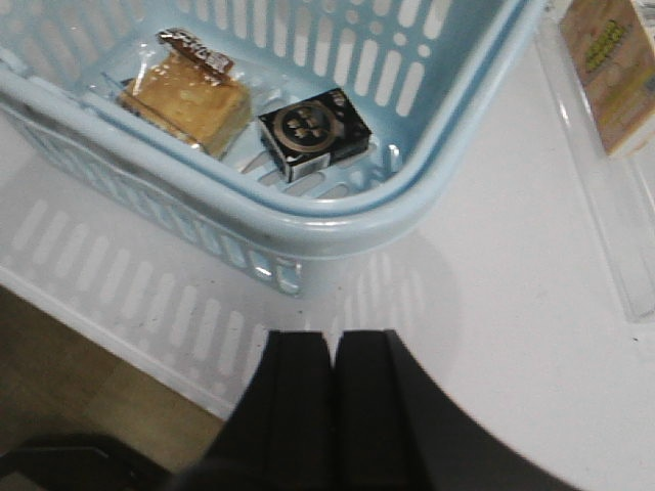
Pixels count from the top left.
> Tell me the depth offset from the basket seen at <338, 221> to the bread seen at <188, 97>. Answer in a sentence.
The distance from the camera to the bread seen at <188, 97> exceeds that to the basket seen at <338, 221> by 18.7 cm.
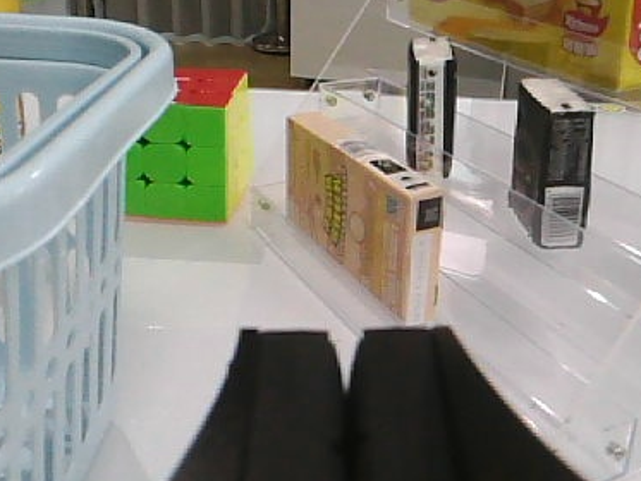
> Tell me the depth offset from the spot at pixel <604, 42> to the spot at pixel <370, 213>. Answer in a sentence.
The distance from the camera to the spot at pixel <370, 213> exceeds that to the spot at pixel <604, 42> by 6.8 cm.
